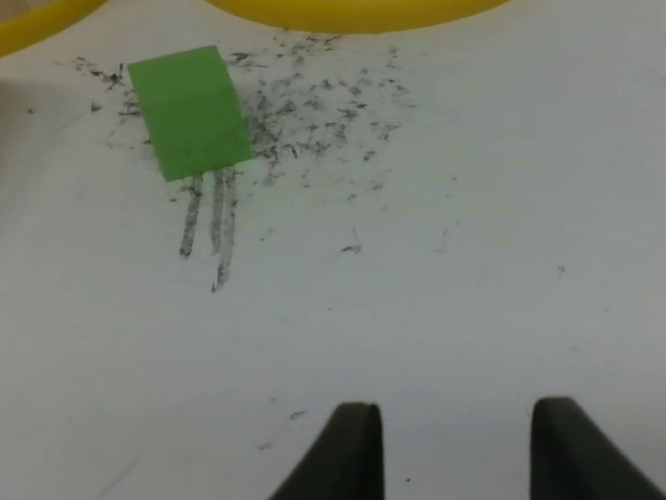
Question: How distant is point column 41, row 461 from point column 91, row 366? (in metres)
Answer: 0.034 m.

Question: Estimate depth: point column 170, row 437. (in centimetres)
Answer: 26.1 cm.

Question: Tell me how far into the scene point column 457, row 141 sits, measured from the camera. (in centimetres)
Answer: 34.6 cm.

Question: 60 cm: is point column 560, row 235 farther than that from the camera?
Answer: No.

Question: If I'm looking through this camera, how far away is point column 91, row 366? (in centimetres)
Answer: 28.4 cm.

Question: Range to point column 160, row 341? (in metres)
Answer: 0.288 m.

